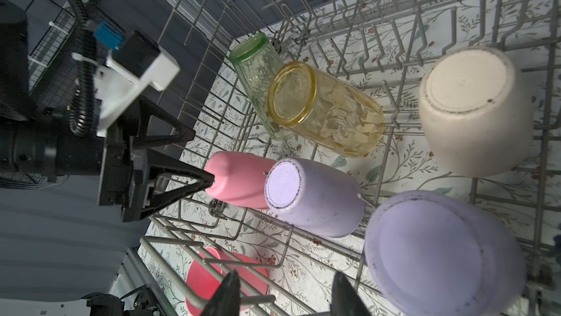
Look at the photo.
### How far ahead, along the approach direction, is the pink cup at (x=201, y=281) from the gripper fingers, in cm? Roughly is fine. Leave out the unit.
17

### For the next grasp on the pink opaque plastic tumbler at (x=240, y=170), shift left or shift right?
left

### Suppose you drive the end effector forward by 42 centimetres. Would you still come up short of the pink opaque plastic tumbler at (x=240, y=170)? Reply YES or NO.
NO

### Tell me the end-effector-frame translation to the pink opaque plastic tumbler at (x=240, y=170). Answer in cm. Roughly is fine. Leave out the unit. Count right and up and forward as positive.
(-6, -8, 21)

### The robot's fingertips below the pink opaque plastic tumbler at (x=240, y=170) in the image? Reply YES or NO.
YES

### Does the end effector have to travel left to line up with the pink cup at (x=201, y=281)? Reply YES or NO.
YES

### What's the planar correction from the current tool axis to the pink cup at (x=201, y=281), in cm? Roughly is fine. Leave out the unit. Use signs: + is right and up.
(-12, -23)

